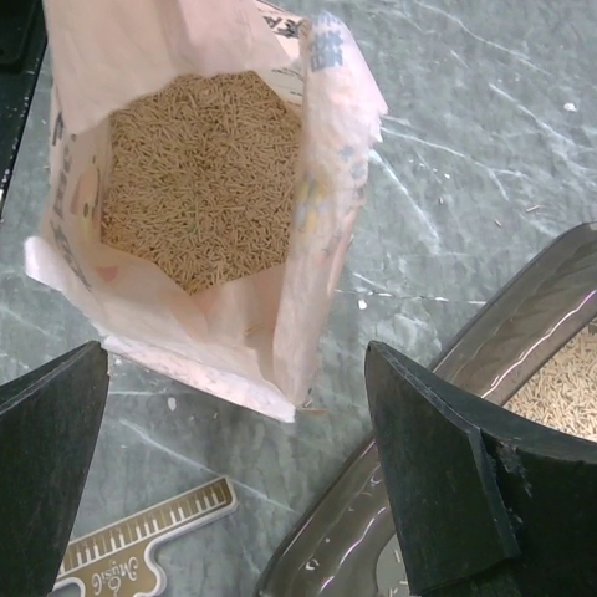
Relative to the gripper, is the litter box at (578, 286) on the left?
No

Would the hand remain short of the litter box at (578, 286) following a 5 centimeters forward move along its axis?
Yes

